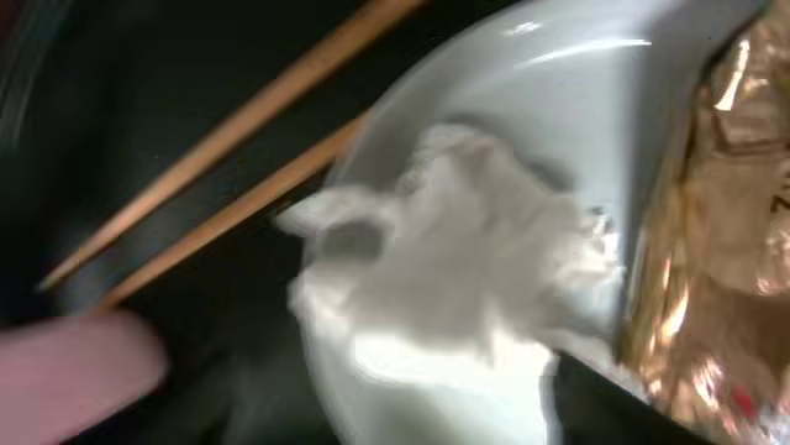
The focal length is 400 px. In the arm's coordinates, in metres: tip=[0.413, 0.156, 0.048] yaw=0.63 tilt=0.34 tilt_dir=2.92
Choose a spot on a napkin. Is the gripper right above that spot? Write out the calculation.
Napkin: at (457, 261)
Going straight down, the gripper lands at: (423, 297)
Error right in the image: about 0.011 m
Error up in the image: about 0.013 m
Image right, in the arm's axes = (cos(yaw), sin(yaw)) = (cos(0.63), sin(0.63)) = (0.808, 0.589)
Image up, in the arm's axes = (-sin(yaw), cos(yaw)) = (-0.589, 0.808)
Move = error right * image right + error up * image up = 0.011 * (0.808, 0.589) + 0.013 * (-0.589, 0.808) = (0.001, 0.017) m
New position = tip + move = (0.413, 0.156) + (0.001, 0.017) = (0.414, 0.173) m
Distance to move = sqrt(0.001^2 + 0.017^2) = 0.017 m
Lined up (within 0.02 m)? 0.017 < 0.02, so yes
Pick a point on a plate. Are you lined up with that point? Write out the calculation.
Plate: at (556, 74)
Going straight down, the gripper lands at: (423, 297)
Error right in the image: about 0.038 m
Error up in the image: about 0.073 m
Image right, in the arm's axes = (cos(yaw), sin(yaw)) = (cos(0.63), sin(0.63)) = (0.808, 0.589)
Image up, in the arm's axes = (-sin(yaw), cos(yaw)) = (-0.589, 0.808)
Move = error right * image right + error up * image up = 0.038 * (0.808, 0.589) + 0.073 * (-0.589, 0.808) = (-0.012, 0.081) m
New position = tip + move = (0.413, 0.156) + (-0.012, 0.081) = (0.401, 0.237) m
Distance to move = sqrt((-0.012)^2 + 0.081^2) = 0.082 m
Lined up (within 0.02 m)? 0.082 >= 0.02, so no
